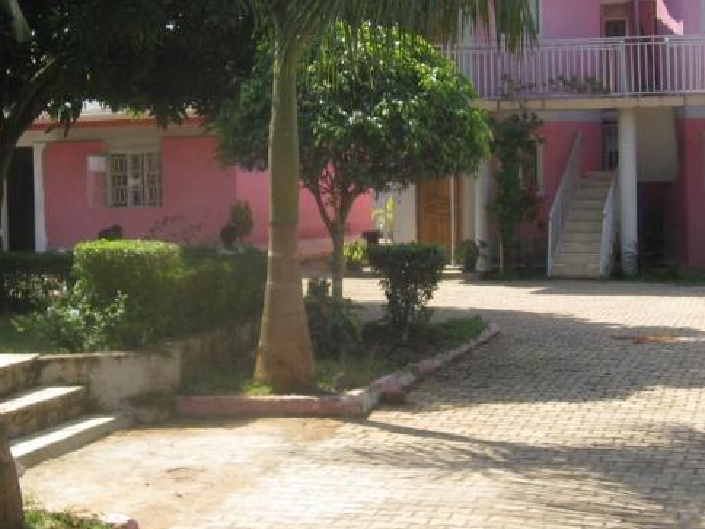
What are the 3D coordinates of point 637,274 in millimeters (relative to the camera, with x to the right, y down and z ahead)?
(5356, 188, 26542)

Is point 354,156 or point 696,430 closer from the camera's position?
point 696,430

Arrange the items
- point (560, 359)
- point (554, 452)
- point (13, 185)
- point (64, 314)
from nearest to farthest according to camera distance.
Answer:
point (554, 452), point (64, 314), point (560, 359), point (13, 185)

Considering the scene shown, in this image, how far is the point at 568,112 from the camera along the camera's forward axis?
27958mm

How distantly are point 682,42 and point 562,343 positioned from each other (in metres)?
11.8

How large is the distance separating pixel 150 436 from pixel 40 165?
2011cm

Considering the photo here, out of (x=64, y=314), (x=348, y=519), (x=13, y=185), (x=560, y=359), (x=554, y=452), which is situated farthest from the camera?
(x=13, y=185)

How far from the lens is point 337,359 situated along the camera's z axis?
13.6 meters

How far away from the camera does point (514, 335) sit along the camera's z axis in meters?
17.1

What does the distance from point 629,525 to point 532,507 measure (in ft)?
2.03

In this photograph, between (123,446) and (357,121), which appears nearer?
(123,446)

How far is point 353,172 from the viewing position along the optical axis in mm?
17211

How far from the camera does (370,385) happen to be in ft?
39.9

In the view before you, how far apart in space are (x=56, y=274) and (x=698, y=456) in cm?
773

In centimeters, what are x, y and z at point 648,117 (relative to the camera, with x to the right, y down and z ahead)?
(590, -293, 2801)

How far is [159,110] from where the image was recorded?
17.0 meters

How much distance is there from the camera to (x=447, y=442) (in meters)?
10.3

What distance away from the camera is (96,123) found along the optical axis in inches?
1158

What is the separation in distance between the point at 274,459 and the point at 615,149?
66.3ft

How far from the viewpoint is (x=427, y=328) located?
1532cm

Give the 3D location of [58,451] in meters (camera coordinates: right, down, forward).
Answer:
(-2.06, 1.31, 9.76)

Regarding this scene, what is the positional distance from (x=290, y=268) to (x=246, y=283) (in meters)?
2.15
